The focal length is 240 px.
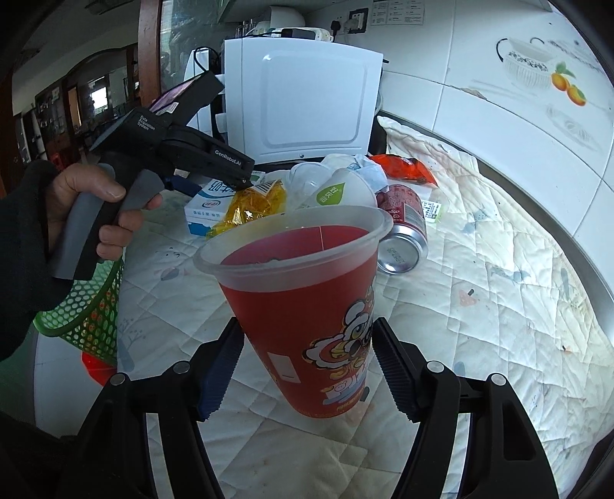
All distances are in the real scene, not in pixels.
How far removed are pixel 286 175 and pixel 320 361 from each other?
34.5 centimetres

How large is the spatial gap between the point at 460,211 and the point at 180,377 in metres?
0.426

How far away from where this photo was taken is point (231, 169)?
0.628 ft

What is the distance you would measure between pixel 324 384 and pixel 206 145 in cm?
19.1

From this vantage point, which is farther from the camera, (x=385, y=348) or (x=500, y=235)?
(x=500, y=235)

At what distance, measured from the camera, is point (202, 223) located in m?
0.250

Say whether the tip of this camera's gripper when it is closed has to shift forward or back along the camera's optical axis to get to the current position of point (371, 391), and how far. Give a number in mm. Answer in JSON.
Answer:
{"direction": "forward", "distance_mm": 32}

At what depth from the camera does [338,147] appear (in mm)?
443

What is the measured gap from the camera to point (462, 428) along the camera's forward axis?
0.130 meters

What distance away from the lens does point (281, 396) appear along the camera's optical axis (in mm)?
156

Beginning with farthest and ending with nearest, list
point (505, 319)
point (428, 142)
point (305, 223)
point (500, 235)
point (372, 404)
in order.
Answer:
point (428, 142), point (500, 235), point (505, 319), point (372, 404), point (305, 223)

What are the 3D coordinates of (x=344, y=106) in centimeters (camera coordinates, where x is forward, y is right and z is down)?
(37.4, 7.2, -29.3)

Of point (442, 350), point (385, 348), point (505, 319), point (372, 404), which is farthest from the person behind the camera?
point (505, 319)

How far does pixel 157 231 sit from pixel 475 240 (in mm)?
471

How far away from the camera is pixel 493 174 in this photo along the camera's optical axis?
0.274 metres

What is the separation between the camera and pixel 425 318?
0.211 meters

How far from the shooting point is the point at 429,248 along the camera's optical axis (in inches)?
11.36

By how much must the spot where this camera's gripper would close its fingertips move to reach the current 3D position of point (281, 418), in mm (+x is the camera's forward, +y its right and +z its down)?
(14, -20, 77)

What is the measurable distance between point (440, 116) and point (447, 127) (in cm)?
2.8

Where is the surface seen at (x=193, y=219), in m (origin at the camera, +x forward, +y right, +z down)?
(0.249, -0.131, -0.048)

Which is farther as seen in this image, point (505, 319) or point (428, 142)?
point (428, 142)

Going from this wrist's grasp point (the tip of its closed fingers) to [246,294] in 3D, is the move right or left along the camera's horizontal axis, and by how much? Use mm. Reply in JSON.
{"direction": "left", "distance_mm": 22}

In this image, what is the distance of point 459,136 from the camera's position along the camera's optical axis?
323 mm

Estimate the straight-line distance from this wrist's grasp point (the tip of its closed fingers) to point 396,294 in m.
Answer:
0.137

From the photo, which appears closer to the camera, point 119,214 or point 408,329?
point 119,214

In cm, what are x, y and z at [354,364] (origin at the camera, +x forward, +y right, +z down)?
(10.4, 2.3, 4.9)

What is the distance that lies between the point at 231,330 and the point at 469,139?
0.457 meters
